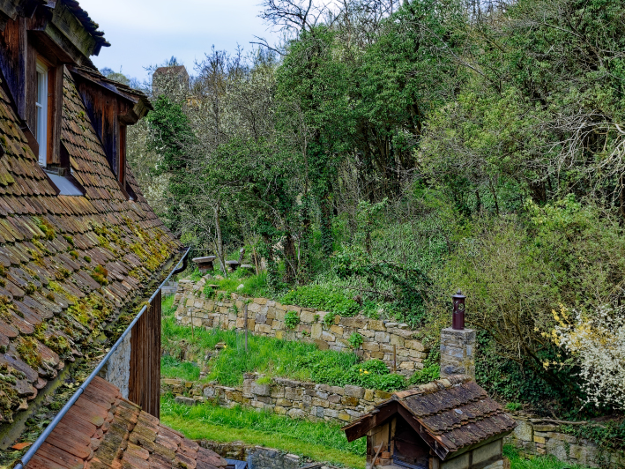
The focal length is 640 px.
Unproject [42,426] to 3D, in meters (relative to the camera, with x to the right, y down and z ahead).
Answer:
(-1.02, 0.72, 2.44)

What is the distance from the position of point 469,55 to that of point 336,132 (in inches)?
202

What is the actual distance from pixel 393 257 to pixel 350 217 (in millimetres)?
5661

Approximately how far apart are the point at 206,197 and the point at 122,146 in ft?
46.5

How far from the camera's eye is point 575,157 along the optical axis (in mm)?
13974

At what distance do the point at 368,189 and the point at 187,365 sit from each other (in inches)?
367

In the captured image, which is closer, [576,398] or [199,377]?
[576,398]

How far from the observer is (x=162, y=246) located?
774 centimetres

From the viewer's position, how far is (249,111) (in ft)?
78.4

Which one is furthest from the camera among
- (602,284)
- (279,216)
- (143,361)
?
(279,216)

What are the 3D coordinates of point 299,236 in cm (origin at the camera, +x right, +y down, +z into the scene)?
(-45, 6, 2153)

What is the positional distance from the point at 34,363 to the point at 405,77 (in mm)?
19405

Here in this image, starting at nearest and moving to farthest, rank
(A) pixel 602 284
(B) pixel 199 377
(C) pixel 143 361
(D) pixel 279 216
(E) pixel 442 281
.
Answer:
(C) pixel 143 361
(A) pixel 602 284
(E) pixel 442 281
(B) pixel 199 377
(D) pixel 279 216

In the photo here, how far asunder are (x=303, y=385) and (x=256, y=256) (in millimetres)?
8188

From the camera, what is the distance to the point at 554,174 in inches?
602

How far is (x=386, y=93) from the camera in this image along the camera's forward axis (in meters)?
20.9

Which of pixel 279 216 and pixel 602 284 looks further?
pixel 279 216

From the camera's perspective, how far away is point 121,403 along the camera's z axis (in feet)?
15.8

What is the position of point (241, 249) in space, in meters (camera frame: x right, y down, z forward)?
(-2.82, 0.55, 25.35)

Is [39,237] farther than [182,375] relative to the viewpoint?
No

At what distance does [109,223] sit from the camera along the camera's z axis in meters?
6.09

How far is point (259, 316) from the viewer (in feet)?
62.3

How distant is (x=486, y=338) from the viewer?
49.4 ft
